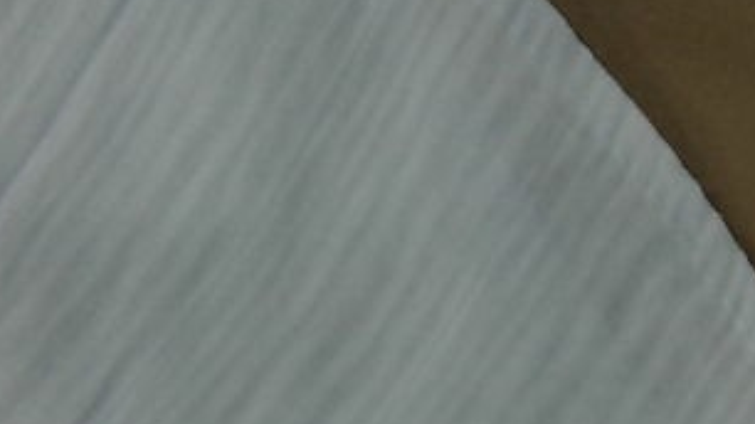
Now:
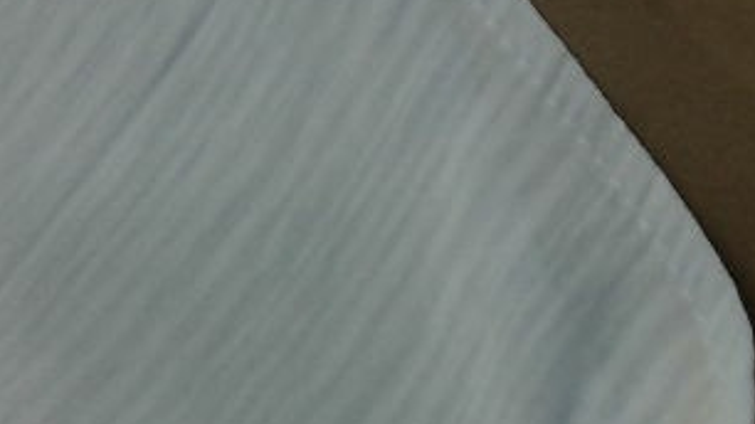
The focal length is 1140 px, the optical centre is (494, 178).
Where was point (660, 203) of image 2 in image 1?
[630, 126]
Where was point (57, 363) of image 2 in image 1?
[17, 329]
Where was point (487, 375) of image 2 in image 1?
[462, 314]
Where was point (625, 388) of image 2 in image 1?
[604, 318]
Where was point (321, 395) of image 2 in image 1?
[292, 345]
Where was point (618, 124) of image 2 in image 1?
[583, 47]
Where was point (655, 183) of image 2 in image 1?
[624, 106]
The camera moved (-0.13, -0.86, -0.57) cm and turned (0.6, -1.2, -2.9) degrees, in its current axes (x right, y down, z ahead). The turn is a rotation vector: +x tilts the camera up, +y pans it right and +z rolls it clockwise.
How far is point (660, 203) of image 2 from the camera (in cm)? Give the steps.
In image 1: (630, 126)
Lens distortion: small
Without the rotation = (630, 126) rotated by (-0.6, 1.2, 2.9) degrees = (656, 145)
Parallax in y = 145 - 203 = -58 px
Pixels from centre = 145 - 178 = -33 px
Depth = (focal length * move down - pixels from centre * move ahead) / parallax = (1140 * (-0.86) - (-33) * (-0.57)) / (-58) = (-980.4 - 18.81) / (-58) = -999.21 / (-58) = 17.2 cm
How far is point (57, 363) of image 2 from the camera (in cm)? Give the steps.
In image 1: (17, 329)
Lens distortion: small
Without the rotation = (17, 329) rotated by (-0.6, 1.2, 2.9) degrees = (37, 316)
Parallax in y = 316 - 363 = -47 px
Pixels from centre = 316 - 178 = 138 px
Depth = (focal length * move down - pixels from centre * move ahead) / parallax = (1140 * (-0.86) - 138 * (-0.57)) / (-47) = (-980.4 - (-78.66)) / (-47) = -901.74 / (-47) = 19.2 cm
